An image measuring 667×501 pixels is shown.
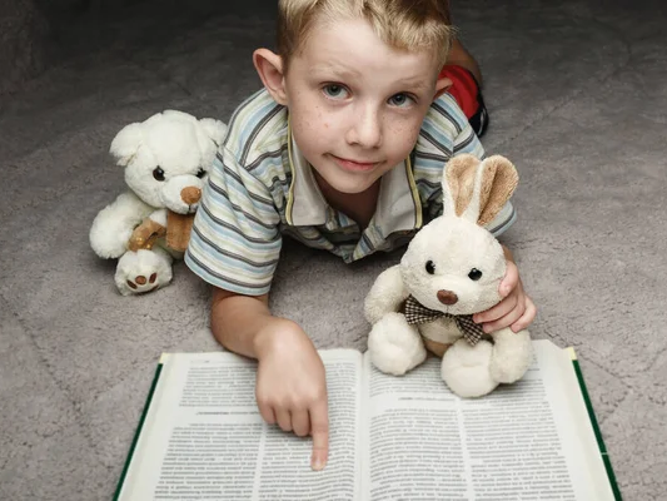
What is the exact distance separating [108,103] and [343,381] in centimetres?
80

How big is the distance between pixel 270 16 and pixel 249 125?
0.81 metres

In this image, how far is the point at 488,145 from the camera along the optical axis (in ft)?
3.84

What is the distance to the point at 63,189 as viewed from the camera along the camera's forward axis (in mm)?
1120

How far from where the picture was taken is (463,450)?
0.69m

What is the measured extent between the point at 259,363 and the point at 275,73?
31 cm

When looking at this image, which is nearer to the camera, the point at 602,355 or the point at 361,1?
the point at 361,1

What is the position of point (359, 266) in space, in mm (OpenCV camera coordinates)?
(35, 21, 963)

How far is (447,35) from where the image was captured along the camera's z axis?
0.71 m

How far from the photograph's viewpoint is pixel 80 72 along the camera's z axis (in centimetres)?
141

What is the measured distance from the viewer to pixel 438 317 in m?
0.73

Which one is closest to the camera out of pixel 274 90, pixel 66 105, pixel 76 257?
pixel 274 90

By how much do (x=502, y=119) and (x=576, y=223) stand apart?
0.95 ft

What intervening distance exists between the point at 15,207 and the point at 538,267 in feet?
2.49

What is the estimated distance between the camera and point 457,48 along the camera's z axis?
1.29 metres

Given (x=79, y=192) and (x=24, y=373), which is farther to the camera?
(x=79, y=192)

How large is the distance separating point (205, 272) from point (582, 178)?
594mm

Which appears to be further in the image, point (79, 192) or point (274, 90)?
point (79, 192)

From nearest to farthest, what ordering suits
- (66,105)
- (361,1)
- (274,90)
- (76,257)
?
(361,1) → (274,90) → (76,257) → (66,105)

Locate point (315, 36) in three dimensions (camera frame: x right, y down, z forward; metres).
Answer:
(-0.02, -0.20, 0.68)

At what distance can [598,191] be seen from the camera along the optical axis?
106 centimetres

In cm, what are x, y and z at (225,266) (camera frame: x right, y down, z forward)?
(-12, 2, 84)

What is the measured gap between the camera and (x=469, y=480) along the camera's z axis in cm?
67
